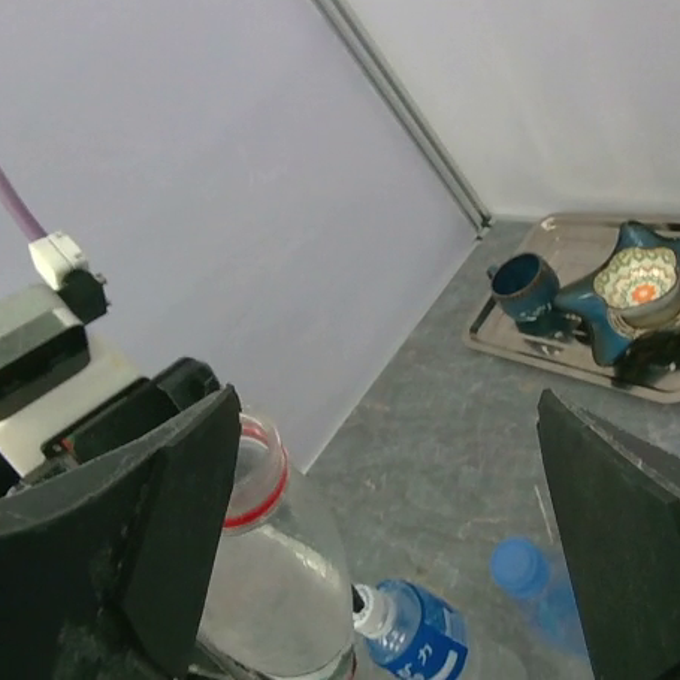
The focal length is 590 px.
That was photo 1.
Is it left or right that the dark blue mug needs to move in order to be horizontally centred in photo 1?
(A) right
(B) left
(B) left
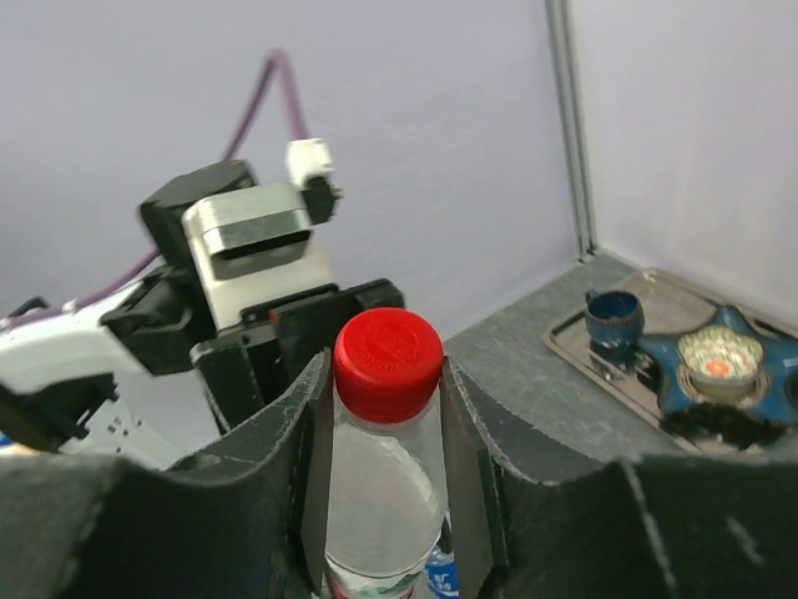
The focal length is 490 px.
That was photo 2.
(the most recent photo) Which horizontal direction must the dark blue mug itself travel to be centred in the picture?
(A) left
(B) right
(A) left
